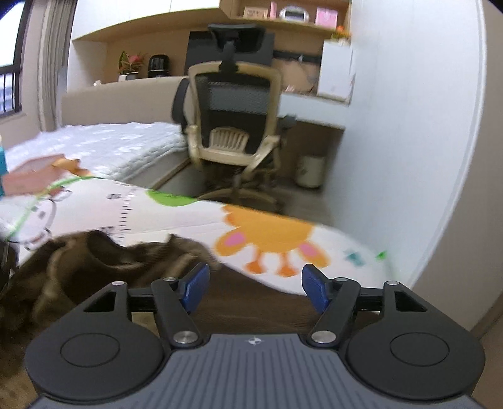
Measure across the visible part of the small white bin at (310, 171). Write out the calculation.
Physical size ~ 29.9 cm
Edge pixels: (307, 189), (313, 155)
Size in pixels = sqrt((313 - 307)**2 + (189 - 155)**2) = 35 px
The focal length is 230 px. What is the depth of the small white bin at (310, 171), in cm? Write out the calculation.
Distance = focal length * physical size / size in pixels = 230 * 29.9 / 35 = 196.5 cm
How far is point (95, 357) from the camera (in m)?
0.040
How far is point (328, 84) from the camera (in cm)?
137.7
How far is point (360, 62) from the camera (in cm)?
108.6
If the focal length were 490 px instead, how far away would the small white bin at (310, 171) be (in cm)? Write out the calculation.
Distance = focal length * physical size / size in pixels = 490 * 29.9 / 35 = 418.6 cm
